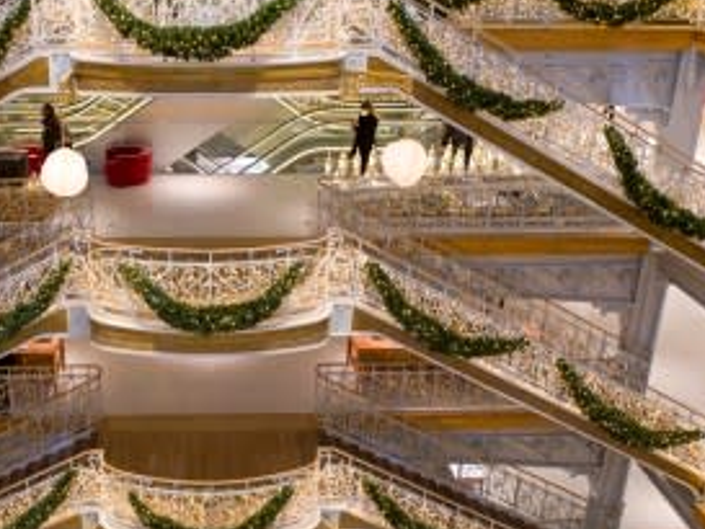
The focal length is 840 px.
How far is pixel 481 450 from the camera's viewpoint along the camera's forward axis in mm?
15306

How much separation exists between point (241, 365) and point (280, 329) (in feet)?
12.4

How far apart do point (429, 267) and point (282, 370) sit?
144 inches

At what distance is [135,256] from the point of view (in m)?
11.6

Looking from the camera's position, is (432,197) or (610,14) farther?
(432,197)

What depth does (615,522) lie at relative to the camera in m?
15.4

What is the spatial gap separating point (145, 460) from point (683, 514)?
7.90 meters

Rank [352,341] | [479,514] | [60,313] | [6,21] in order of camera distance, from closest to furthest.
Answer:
[6,21] → [60,313] → [479,514] → [352,341]

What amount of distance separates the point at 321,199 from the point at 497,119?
3.34 meters

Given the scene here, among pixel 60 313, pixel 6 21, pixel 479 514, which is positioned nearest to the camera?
pixel 6 21

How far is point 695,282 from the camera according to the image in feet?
41.0

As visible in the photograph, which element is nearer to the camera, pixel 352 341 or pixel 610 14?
pixel 610 14

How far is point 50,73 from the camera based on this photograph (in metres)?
9.98

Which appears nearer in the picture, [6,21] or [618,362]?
[6,21]

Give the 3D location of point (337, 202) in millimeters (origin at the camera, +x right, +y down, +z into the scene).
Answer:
(-271, -934, 12524)

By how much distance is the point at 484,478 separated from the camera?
51.1ft

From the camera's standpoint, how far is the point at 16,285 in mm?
10994

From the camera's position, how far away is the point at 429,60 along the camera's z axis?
1011cm

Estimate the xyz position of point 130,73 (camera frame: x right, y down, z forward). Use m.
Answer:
(-2.80, -2.41, 10.18)

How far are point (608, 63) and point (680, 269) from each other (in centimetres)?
322

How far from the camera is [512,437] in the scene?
50.6 ft

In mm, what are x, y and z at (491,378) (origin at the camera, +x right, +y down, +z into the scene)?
(1828, 1522, 12026)

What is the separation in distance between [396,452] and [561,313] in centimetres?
354
